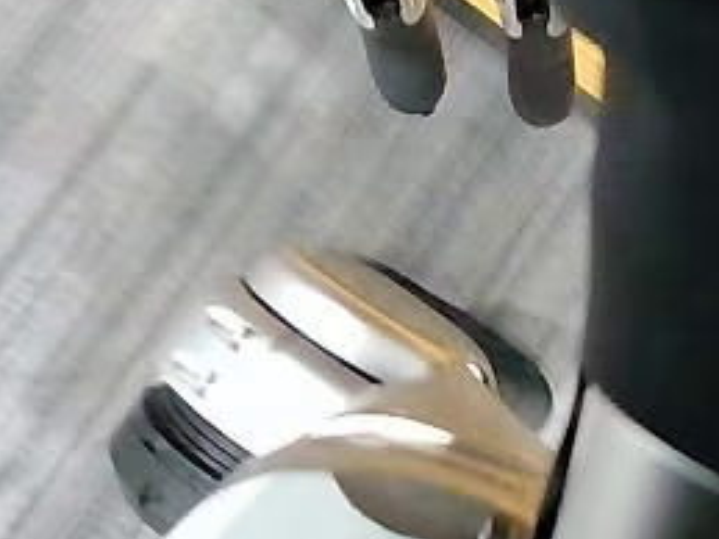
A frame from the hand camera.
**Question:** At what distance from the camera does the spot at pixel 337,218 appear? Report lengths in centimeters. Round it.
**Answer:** 57 cm

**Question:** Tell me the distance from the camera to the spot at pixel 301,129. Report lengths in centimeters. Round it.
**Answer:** 57 cm

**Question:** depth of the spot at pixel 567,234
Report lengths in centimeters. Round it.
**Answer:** 57 cm

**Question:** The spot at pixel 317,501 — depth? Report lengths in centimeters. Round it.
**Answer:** 15 cm

